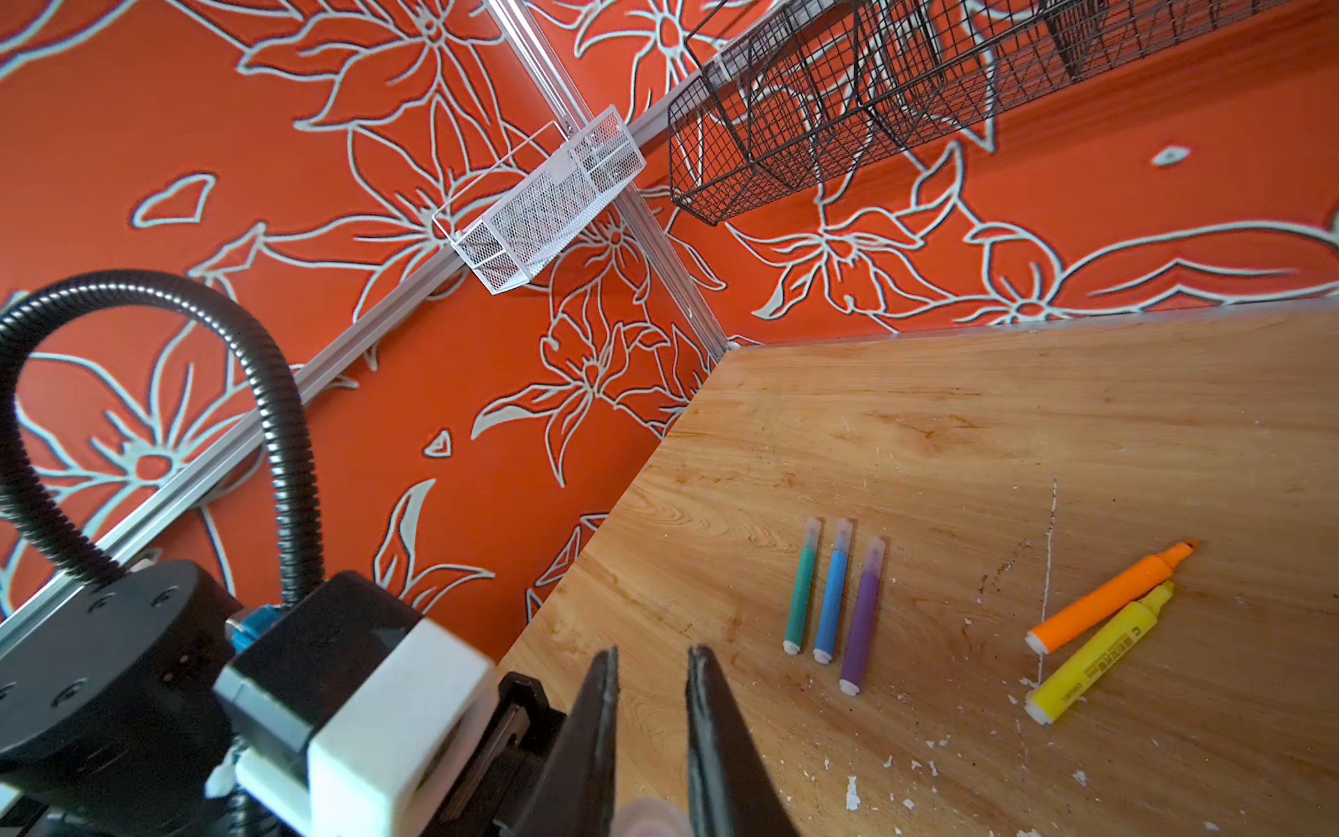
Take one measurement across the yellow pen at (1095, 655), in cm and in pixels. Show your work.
Actual span ≈ 12.5 cm
Endpoints: (1031, 717), (1172, 582)
Apparent span = √((1172 - 1031)² + (717 - 582)²) = 195 px
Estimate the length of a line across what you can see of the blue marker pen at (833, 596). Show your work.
Actual span ≈ 13.6 cm
Endpoints: (822, 663), (847, 520)
Apparent span = √((847 - 822)² + (663 - 520)²) = 145 px
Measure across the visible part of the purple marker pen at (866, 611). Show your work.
Actual span ≈ 13.4 cm
Endpoints: (849, 694), (881, 539)
Apparent span = √((881 - 849)² + (694 - 539)²) = 158 px
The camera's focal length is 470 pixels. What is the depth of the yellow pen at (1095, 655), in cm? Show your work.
Depth = focal length · actual span / apparent span = 470 · 12.5 / 195 = 30.1 cm
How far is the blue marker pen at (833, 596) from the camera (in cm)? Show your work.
Depth = focal length · actual span / apparent span = 470 · 13.6 / 145 = 44.1 cm
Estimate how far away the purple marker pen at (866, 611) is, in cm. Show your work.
Depth = focal length · actual span / apparent span = 470 · 13.4 / 158 = 39.9 cm
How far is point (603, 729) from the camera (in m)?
0.07
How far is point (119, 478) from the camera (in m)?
0.48
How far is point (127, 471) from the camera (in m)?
0.48
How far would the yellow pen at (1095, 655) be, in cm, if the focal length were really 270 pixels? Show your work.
Depth = focal length · actual span / apparent span = 270 · 12.5 / 195 = 17.3 cm
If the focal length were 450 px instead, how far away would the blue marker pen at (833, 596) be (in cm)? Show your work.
Depth = focal length · actual span / apparent span = 450 · 13.6 / 145 = 42.2 cm
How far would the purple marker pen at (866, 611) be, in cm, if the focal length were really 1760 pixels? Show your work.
Depth = focal length · actual span / apparent span = 1760 · 13.4 / 158 = 149.3 cm
